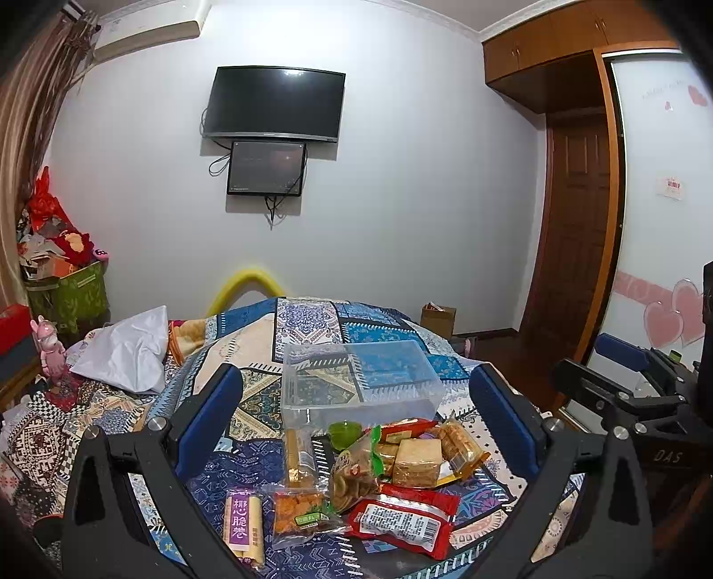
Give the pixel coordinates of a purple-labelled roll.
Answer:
(243,525)

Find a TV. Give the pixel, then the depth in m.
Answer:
(274, 102), 1.140 m

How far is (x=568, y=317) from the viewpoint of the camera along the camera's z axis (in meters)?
1.597

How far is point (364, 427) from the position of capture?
15.31 inches

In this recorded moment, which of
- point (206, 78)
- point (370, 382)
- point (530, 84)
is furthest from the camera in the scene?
point (530, 84)

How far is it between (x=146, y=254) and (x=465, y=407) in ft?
5.484

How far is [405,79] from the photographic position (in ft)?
4.402

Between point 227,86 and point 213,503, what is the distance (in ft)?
5.368

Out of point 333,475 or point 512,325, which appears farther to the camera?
point 512,325

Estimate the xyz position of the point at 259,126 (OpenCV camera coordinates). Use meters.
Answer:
(-0.501, -0.825, 1.161)

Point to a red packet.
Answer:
(403,523)

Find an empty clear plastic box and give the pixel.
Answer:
(356, 379)

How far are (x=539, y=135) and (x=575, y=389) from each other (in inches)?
101.52

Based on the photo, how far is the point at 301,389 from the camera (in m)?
0.483

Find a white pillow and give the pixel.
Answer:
(124, 352)

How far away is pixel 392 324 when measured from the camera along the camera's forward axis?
802 mm

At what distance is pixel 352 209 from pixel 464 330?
4.212 feet

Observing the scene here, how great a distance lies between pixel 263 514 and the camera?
225 millimetres

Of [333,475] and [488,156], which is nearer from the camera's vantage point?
[333,475]

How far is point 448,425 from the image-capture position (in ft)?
1.092

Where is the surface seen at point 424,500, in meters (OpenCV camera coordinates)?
(0.074, 0.235, 0.228)

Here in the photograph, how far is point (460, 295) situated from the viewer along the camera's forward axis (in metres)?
1.915
